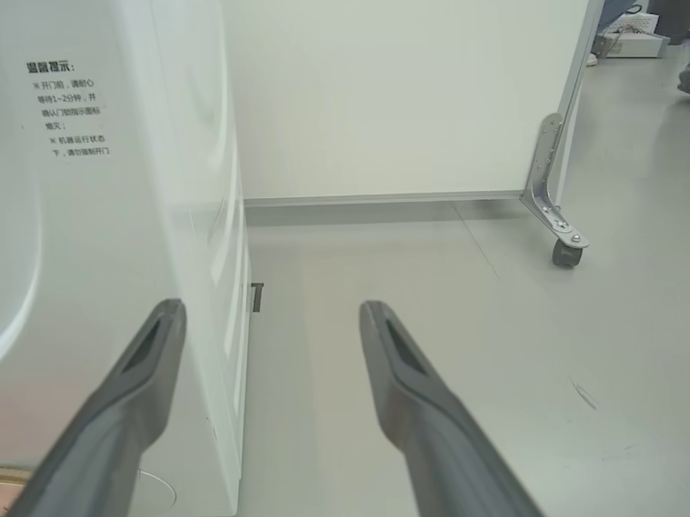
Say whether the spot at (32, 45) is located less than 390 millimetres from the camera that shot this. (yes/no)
Yes.
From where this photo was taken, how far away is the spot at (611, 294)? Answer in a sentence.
The camera is separated from the spot at (611, 294) by 765 millimetres.
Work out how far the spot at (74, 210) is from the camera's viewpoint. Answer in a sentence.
By my estimate, the spot at (74, 210) is 201 millimetres from the camera.
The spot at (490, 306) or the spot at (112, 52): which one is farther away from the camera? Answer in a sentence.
Seen from the camera, of the spot at (490, 306) and the spot at (112, 52) the further one is the spot at (490, 306).
